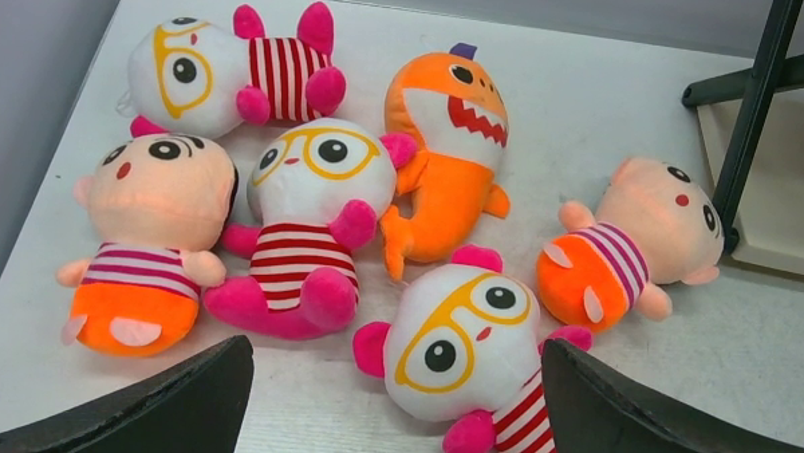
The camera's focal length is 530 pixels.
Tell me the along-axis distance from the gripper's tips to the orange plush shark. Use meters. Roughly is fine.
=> Something like 0.31 m.
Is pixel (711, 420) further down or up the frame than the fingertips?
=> In the frame, pixel (711, 420) appears further down.
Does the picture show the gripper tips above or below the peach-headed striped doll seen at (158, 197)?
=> The gripper tips appear below the peach-headed striped doll seen at (158, 197) in the picture.
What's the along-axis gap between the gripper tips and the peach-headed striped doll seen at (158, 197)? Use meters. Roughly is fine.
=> That'd be 0.19 m.
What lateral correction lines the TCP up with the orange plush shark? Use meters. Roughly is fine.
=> Something like 0.02 m to the right.
